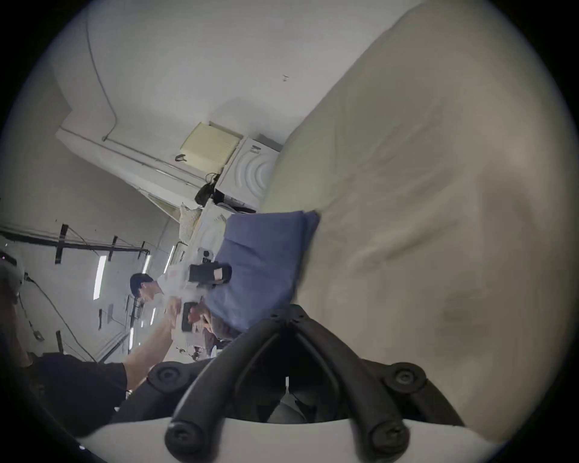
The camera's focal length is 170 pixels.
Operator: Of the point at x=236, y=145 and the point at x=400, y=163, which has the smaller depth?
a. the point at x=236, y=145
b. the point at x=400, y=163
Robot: b.
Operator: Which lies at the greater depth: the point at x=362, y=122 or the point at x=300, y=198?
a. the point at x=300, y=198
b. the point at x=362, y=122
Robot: a.
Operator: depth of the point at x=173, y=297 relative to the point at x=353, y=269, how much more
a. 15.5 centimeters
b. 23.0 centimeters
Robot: a.
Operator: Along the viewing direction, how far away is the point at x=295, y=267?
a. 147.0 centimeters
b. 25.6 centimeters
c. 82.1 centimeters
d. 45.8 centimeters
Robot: b.
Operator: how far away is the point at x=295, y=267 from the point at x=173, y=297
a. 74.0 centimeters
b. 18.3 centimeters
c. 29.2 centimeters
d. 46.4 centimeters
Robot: c.
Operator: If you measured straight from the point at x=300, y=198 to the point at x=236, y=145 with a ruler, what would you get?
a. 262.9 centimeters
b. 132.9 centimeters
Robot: b.
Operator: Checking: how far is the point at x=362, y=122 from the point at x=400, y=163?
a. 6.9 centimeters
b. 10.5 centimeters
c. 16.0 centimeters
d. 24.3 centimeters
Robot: c.
